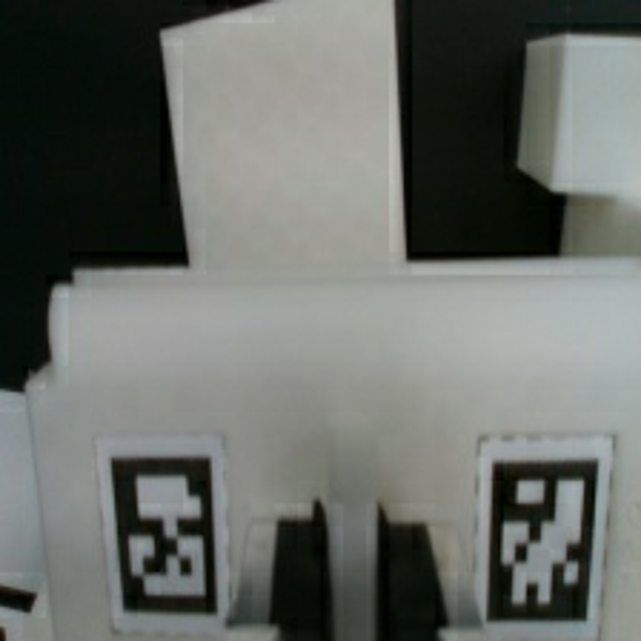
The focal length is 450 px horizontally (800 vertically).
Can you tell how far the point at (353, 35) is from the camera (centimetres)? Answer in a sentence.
From the viewpoint of this photo, the point at (353, 35) is 11.0 centimetres away.
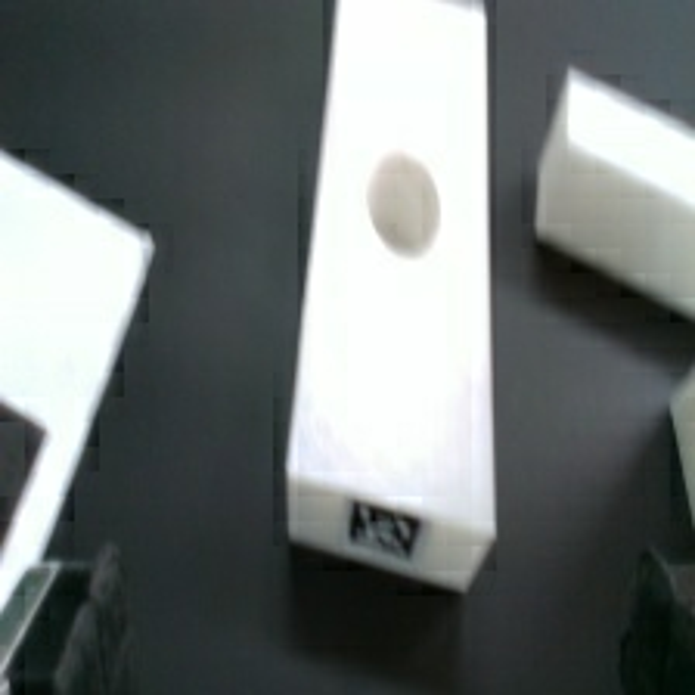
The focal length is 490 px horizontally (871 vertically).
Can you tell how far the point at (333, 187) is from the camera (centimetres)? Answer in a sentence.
From the viewpoint of this photo, the point at (333, 187) is 16.5 centimetres away.
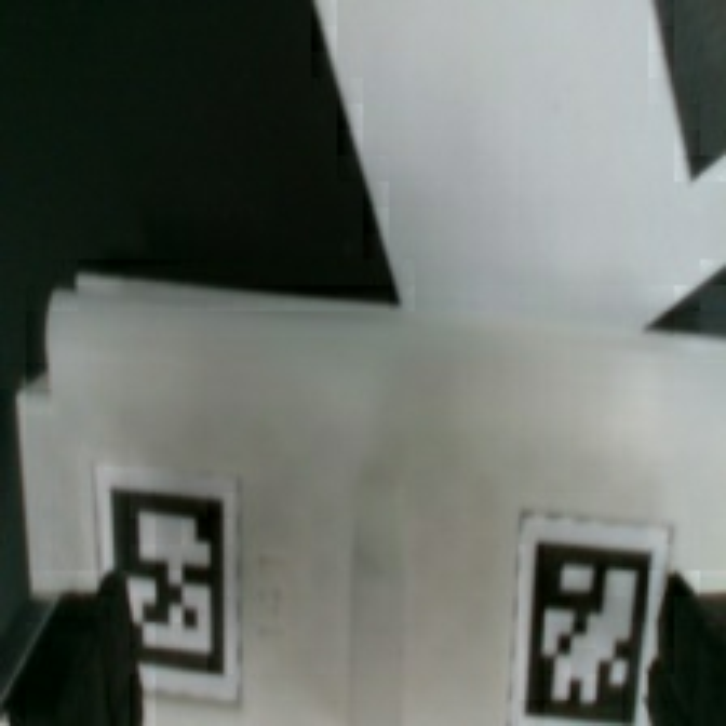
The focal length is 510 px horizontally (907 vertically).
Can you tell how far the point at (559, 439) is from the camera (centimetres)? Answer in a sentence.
From the viewpoint of this photo, the point at (559, 439) is 8.6 centimetres away.
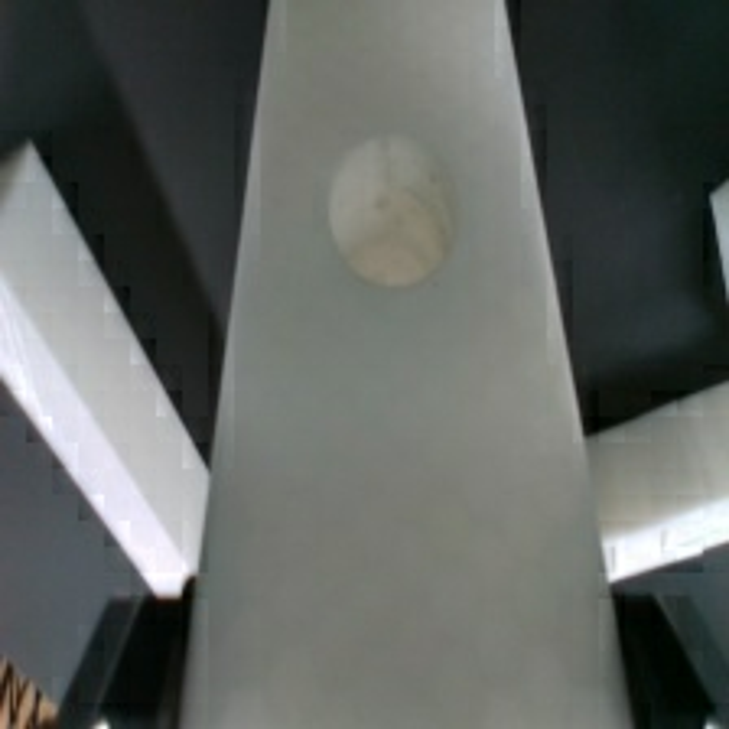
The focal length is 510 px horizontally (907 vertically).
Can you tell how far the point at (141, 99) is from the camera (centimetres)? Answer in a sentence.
From the viewpoint of this photo, the point at (141, 99) is 15.8 centimetres away.
